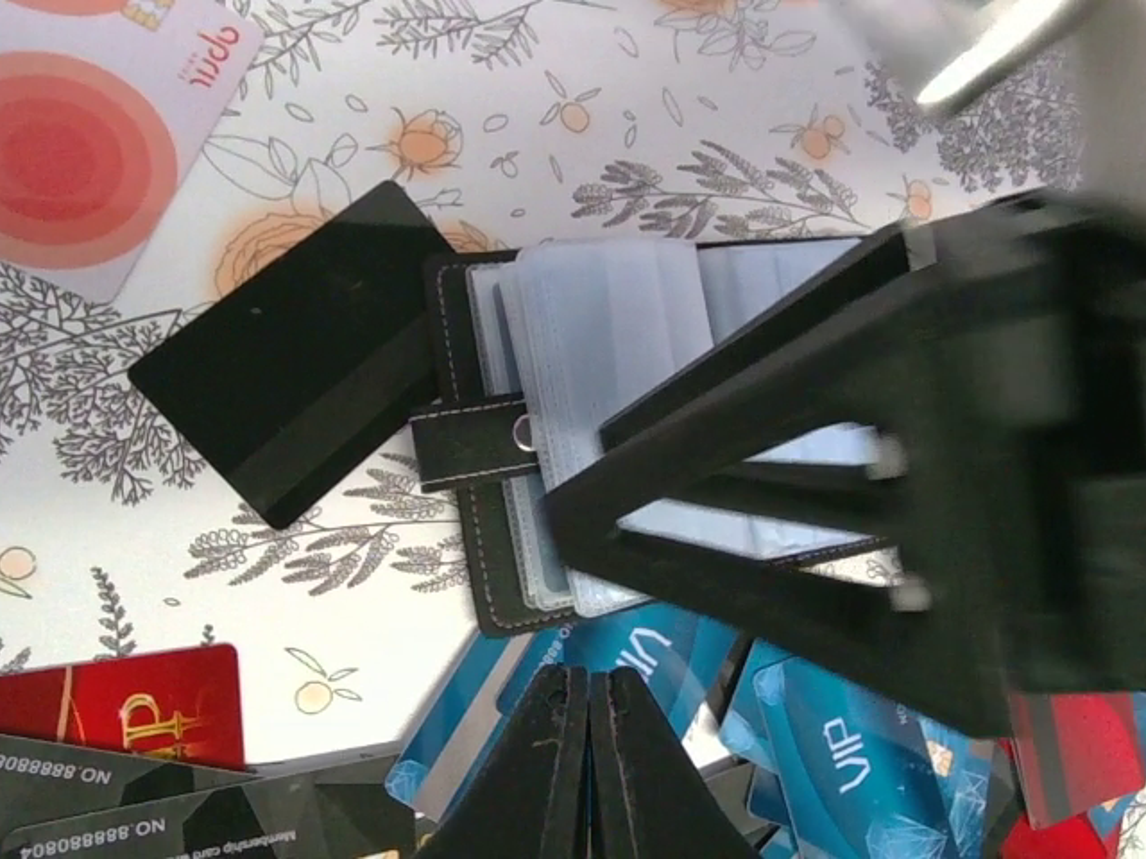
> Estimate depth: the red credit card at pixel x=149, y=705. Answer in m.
0.177
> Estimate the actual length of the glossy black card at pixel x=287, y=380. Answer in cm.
8.4
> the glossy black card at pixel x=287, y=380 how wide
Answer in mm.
53
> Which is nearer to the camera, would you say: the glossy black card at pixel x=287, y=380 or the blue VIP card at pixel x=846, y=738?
glossy black card
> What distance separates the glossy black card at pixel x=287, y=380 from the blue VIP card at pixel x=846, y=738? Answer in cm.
19.2
